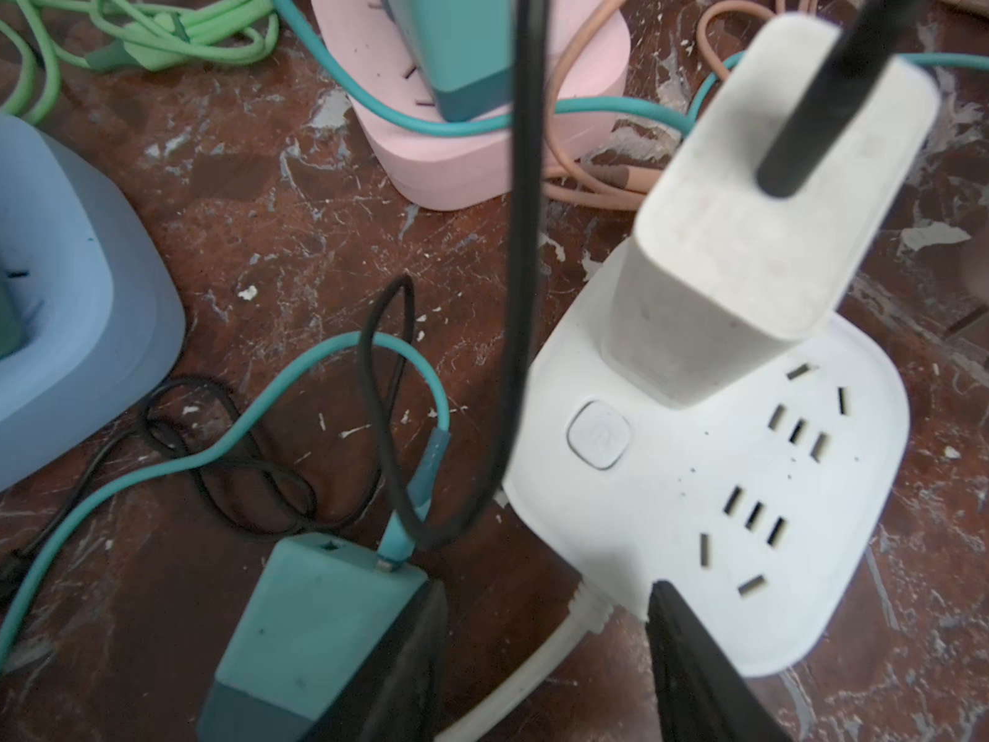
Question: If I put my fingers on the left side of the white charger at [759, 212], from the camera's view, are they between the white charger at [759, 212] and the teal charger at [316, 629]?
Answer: Yes

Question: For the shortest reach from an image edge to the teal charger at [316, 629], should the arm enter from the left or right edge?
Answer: Left

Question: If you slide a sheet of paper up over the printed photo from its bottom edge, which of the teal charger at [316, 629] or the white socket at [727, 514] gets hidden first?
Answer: The teal charger

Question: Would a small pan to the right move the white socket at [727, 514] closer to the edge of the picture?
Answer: No

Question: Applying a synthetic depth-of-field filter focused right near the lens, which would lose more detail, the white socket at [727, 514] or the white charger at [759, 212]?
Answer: The white socket

